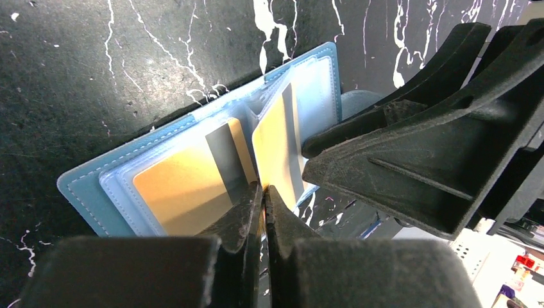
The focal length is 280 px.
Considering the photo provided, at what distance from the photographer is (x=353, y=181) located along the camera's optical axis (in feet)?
0.48

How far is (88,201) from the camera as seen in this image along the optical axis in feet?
0.36

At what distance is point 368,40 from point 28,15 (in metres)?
0.19

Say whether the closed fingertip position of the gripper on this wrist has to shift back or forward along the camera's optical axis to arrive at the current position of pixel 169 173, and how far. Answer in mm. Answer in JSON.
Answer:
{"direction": "back", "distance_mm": 30}

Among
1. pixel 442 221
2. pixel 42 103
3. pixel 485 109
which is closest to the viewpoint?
pixel 42 103

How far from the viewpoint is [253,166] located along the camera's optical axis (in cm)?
15.1

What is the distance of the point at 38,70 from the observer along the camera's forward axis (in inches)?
3.48

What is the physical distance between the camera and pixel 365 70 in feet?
0.68

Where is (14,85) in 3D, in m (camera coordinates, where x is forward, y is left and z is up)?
(0.086, 0.079, 0.022)

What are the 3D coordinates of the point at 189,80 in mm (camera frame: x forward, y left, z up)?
(122, 34, 34)

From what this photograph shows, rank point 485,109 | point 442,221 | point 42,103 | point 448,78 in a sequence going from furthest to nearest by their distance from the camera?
point 448,78, point 442,221, point 485,109, point 42,103

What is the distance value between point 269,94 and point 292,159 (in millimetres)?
48

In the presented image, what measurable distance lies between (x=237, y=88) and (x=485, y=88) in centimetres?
10.9

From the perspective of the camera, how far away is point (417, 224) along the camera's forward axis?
138 mm

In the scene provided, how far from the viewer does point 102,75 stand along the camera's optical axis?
0.329 feet

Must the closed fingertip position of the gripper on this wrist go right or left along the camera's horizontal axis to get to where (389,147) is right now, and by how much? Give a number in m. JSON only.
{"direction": "right", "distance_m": 0.062}

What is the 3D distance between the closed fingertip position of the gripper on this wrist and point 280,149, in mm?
26

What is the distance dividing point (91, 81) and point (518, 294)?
136.47 inches

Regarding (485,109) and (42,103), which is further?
(485,109)

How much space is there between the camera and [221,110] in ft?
0.42

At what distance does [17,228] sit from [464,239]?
92.9cm

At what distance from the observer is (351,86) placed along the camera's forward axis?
202mm

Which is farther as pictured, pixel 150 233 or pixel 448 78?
pixel 448 78

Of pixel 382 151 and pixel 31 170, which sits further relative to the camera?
pixel 382 151

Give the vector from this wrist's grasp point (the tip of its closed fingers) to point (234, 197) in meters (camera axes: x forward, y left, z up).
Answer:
(0.000, 0.015, -0.004)

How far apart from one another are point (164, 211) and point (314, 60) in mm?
116

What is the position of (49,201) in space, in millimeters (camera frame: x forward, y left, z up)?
(103, 82, -17)
